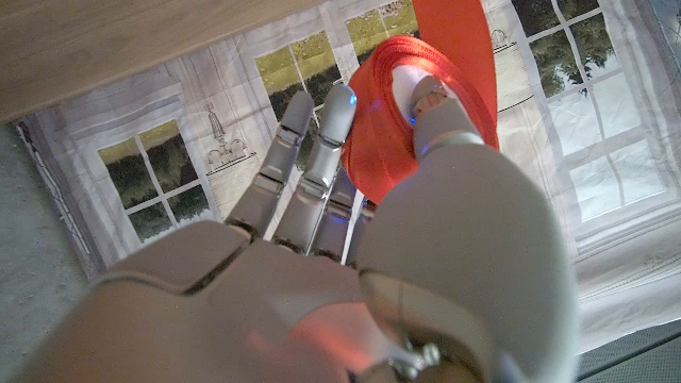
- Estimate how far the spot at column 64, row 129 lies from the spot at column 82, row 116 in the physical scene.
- Around 43mm
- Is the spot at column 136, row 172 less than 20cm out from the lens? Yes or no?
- No
